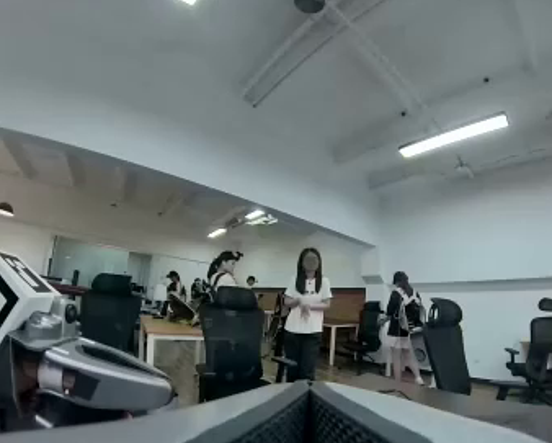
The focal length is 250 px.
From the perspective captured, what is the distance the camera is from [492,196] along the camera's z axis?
8.806ft

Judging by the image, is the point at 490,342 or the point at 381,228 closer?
the point at 490,342

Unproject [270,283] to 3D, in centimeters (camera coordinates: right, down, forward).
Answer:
(-14.7, 139.3, 546.0)

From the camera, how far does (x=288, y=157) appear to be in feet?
10.24

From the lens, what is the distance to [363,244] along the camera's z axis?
380.8 cm

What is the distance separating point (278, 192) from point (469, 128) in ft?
7.03

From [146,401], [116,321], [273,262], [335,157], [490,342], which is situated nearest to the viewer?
[146,401]

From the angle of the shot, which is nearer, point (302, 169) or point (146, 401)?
point (146, 401)

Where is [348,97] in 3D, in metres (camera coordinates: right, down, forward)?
(0.802, -1.462, 2.696)

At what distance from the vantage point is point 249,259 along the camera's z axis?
5751mm

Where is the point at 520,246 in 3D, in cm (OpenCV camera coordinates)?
(306.4, 19.5, 223.8)

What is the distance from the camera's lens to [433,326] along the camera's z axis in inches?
41.79

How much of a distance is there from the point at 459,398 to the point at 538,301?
2888mm

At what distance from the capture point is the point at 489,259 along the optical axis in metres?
2.53

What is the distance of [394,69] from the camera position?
183.7cm

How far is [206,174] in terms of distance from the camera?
2.48m

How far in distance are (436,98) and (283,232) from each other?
410.6 cm

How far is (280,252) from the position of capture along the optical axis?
5621mm

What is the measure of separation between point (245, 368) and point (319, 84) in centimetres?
285.1

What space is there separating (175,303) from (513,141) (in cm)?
439.4

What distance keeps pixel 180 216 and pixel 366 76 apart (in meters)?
4.90

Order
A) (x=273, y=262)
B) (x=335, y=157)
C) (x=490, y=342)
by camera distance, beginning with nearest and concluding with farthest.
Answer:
(x=490, y=342) → (x=335, y=157) → (x=273, y=262)

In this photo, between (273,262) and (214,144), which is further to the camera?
(273,262)
